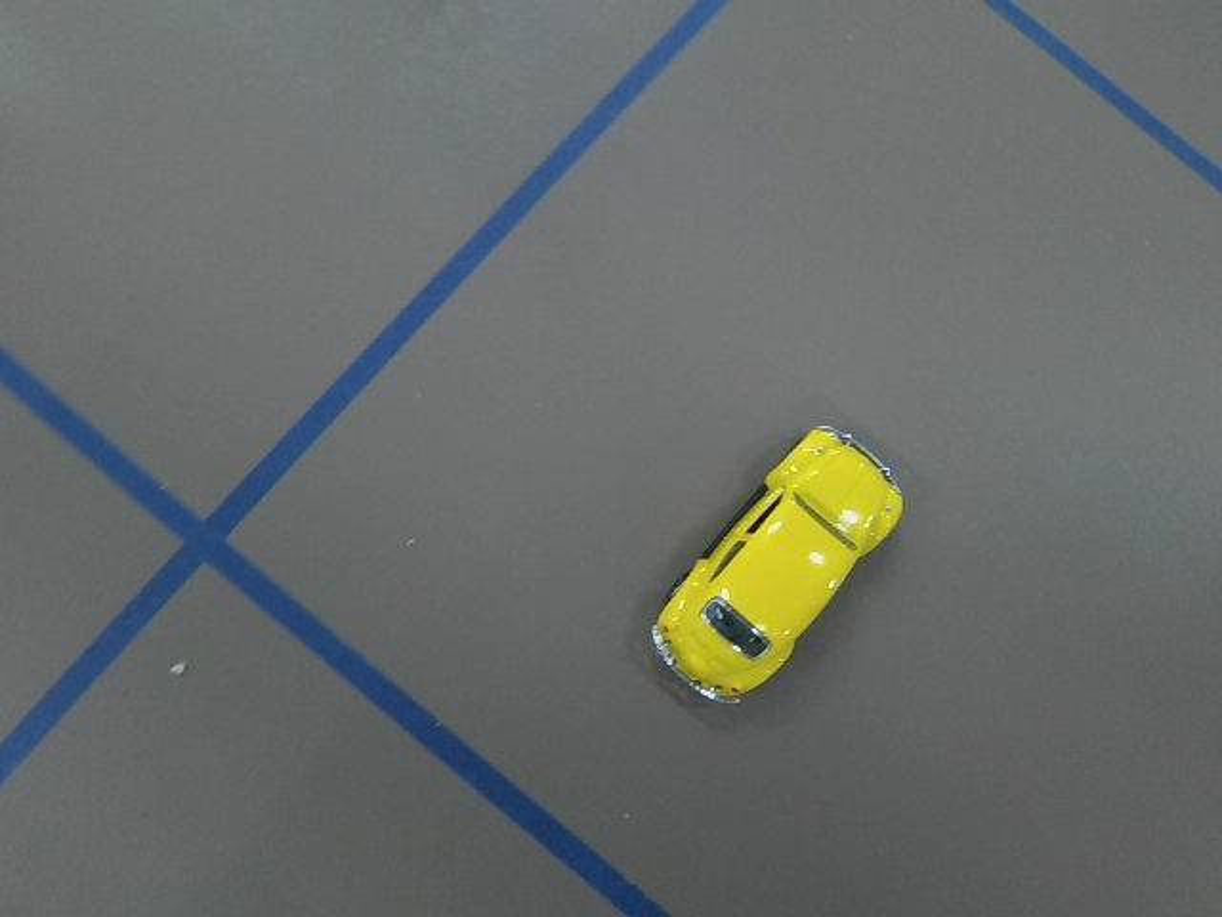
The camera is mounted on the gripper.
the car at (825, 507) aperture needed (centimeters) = 5
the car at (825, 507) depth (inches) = 13
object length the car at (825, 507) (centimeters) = 11
